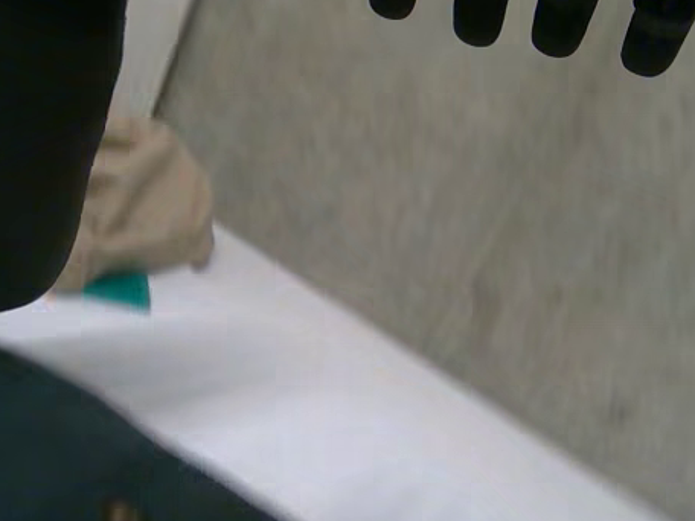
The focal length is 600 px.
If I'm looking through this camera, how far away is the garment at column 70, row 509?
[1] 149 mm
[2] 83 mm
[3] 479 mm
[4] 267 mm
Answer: [4] 267 mm
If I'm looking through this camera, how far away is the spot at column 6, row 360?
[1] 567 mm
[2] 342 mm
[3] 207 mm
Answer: [2] 342 mm
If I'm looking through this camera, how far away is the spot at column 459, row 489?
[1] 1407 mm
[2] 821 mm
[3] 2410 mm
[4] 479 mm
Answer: [4] 479 mm
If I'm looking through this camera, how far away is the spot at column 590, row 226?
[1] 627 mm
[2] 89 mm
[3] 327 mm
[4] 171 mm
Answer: [1] 627 mm
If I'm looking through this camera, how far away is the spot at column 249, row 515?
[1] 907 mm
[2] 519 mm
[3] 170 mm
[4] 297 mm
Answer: [4] 297 mm
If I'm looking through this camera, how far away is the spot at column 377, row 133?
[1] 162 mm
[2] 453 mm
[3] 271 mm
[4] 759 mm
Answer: [4] 759 mm
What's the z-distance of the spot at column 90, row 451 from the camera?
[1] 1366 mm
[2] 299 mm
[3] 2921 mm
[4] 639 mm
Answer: [2] 299 mm
